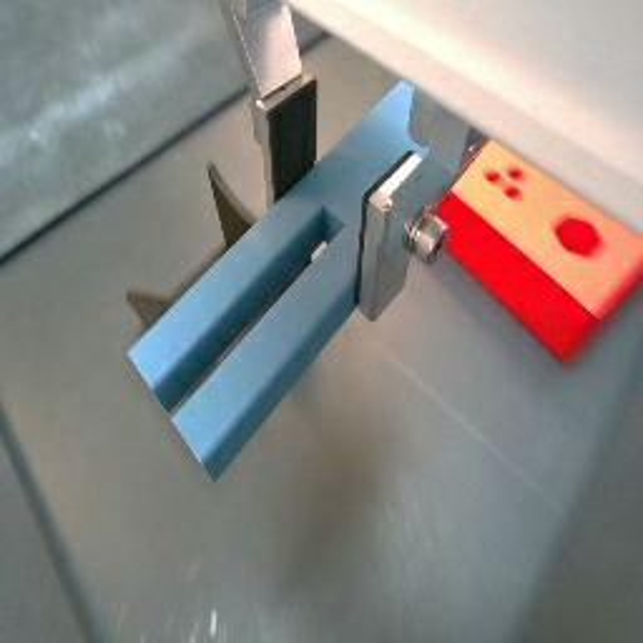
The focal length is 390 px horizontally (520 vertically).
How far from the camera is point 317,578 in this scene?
0.250m

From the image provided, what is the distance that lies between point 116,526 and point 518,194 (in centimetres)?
37.2

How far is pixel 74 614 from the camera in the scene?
0.239 m

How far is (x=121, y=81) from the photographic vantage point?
46.0 cm

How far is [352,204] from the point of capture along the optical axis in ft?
0.465

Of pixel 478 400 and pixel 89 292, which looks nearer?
pixel 478 400

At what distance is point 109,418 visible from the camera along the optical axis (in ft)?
1.031

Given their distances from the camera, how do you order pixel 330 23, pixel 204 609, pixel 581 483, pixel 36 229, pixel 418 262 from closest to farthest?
1. pixel 330 23
2. pixel 204 609
3. pixel 581 483
4. pixel 418 262
5. pixel 36 229

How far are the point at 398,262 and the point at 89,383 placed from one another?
0.307 m

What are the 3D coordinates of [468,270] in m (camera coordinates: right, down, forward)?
(0.141, -0.035, 0.358)

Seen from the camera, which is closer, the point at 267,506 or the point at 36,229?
the point at 267,506

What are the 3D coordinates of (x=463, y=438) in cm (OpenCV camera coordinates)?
(11.0, 6.5, 28.7)

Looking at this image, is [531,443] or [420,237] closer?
[420,237]

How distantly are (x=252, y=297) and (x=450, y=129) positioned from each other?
72 mm

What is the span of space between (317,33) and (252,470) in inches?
20.08

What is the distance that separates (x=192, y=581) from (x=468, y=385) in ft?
0.742

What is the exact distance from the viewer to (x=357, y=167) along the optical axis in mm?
149

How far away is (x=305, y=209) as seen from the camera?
141 mm

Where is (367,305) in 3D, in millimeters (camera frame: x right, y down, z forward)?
(18, -4, 128)

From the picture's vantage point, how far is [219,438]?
0.110m

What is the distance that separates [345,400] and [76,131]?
1.248 ft

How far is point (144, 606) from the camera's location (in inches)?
9.80

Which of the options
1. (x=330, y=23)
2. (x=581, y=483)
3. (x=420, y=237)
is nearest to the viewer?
(x=330, y=23)
